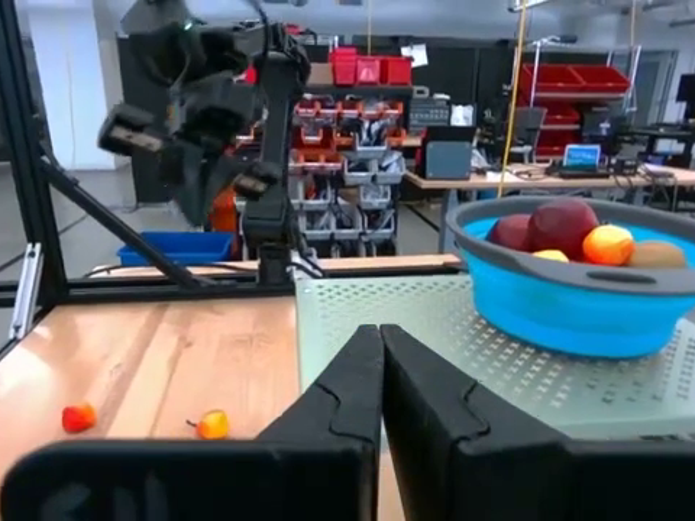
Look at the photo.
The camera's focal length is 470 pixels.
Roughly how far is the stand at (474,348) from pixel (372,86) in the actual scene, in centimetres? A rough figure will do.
~212 centimetres.

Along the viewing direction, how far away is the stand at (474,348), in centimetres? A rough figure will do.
~34 centimetres.

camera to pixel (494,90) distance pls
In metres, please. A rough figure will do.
~4.80 metres.

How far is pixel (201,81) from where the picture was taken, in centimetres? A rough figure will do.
~47 centimetres.

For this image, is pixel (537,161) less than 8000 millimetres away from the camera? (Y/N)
Y.

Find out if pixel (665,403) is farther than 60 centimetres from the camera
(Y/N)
N.

